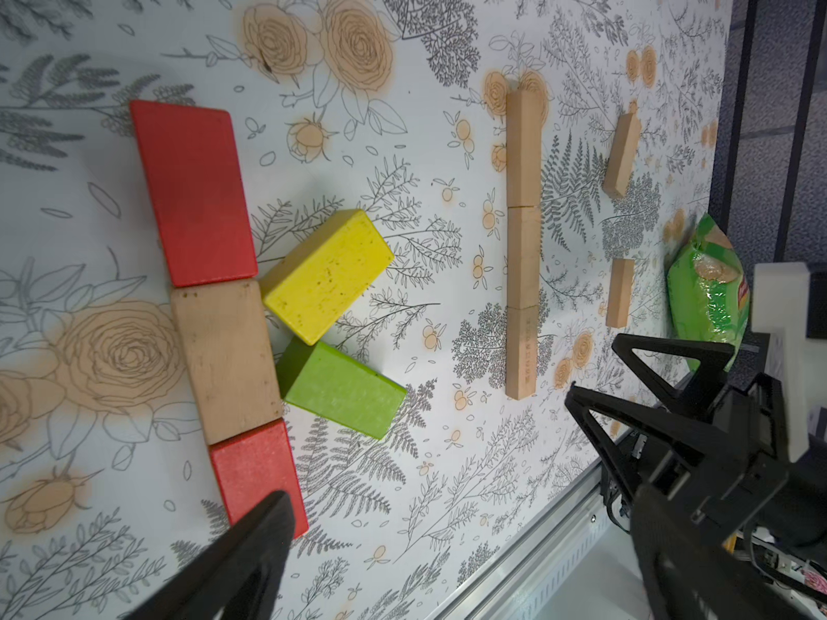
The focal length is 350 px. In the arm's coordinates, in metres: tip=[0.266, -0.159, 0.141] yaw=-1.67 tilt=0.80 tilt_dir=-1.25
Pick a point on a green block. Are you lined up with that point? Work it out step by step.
Green block: at (325, 382)
Going straight down, the gripper lands at: (318, 396)
Offset right in the image ≈ 0.003 m
Offset up in the image ≈ 0.006 m
Image right, in the arm's axes = (cos(yaw), sin(yaw)) = (cos(-1.67), sin(-1.67)) = (-0.099, -0.995)
Image up, in the arm's axes = (-sin(yaw), cos(yaw)) = (0.995, -0.099)
Move = offset right × image right + offset up × image up = 0.003 × (-0.099, -0.995) + 0.006 × (0.995, -0.099) = (0.006, -0.004) m
Goal = tip + move = (0.266, -0.159) + (0.006, -0.004) = (0.272, -0.163) m
Distance to move = √(0.006² + (-0.004)²) = 0.007 m
Lined up (within 0.02 m)? 0.007 < 0.02, so yes
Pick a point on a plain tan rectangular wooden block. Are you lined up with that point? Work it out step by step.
Plain tan rectangular wooden block: at (219, 315)
Going straight down, the gripper lands at: (318, 396)
Offset right in the image ≈ -0.035 m
Offset up in the image ≈ 0.042 m
Image right, in the arm's axes = (cos(yaw), sin(yaw)) = (cos(-1.67), sin(-1.67)) = (-0.099, -0.995)
Image up, in the arm's axes = (-sin(yaw), cos(yaw)) = (0.995, -0.099)
Move = offset right × image right + offset up × image up = -0.035 × (-0.099, -0.995) + 0.042 × (0.995, -0.099) = (0.045, 0.031) m
Goal = tip + move = (0.266, -0.159) + (0.045, 0.031) = (0.311, -0.128) m
Distance to move = √(0.045² + 0.031²) = 0.055 m
Lined up (within 0.02 m)? 0.055 ≥ 0.02, so no
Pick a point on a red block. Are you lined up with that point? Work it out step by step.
Red block: at (184, 136)
Going straight down, the gripper lands at: (318, 396)
Offset right in the image ≈ -0.039 m
Offset up in the image ≈ 0.102 m
Image right, in the arm's axes = (cos(yaw), sin(yaw)) = (cos(-1.67), sin(-1.67)) = (-0.099, -0.995)
Image up, in the arm's axes = (-sin(yaw), cos(yaw)) = (0.995, -0.099)
Move = offset right × image right + offset up × image up = -0.039 × (-0.099, -0.995) + 0.102 × (0.995, -0.099) = (0.105, 0.029) m
Goal = tip + move = (0.266, -0.159) + (0.105, 0.029) = (0.371, -0.130) m
Distance to move = √(0.105² + 0.029²) = 0.109 m
Lined up (within 0.02 m)? 0.109 ≥ 0.02, so no
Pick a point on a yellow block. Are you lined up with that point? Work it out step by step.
Yellow block: at (329, 269)
Going straight down, the gripper lands at: (318, 396)
Offset right in the image ≈ 0.009 m
Offset up in the image ≈ 0.055 m
Image right, in the arm's axes = (cos(yaw), sin(yaw)) = (cos(-1.67), sin(-1.67)) = (-0.099, -0.995)
Image up, in the arm's axes = (-sin(yaw), cos(yaw)) = (0.995, -0.099)
Move = offset right × image right + offset up × image up = 0.009 × (-0.099, -0.995) + 0.055 × (0.995, -0.099) = (0.054, -0.014) m
Goal = tip + move = (0.266, -0.159) + (0.054, -0.014) = (0.320, -0.173) m
Distance to move = √(0.054² + (-0.014)²) = 0.056 m
Lined up (within 0.02 m)? 0.056 ≥ 0.02, so no
